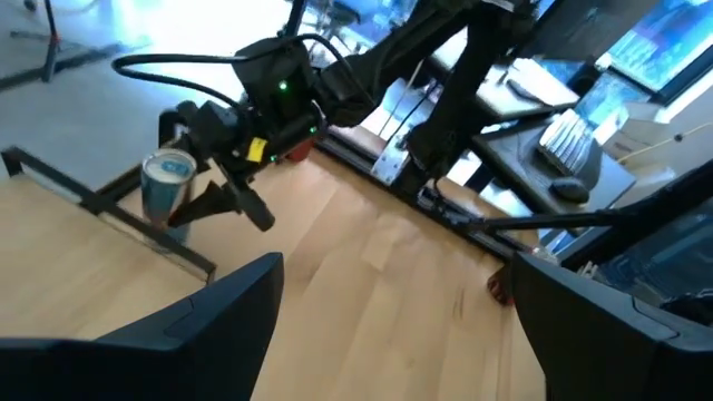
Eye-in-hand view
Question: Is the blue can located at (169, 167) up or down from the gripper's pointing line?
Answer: down

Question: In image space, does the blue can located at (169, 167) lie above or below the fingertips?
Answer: above

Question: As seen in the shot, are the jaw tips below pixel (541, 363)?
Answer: no

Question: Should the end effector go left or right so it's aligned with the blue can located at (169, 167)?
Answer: left

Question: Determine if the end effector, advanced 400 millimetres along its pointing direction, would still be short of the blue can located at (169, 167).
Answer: no

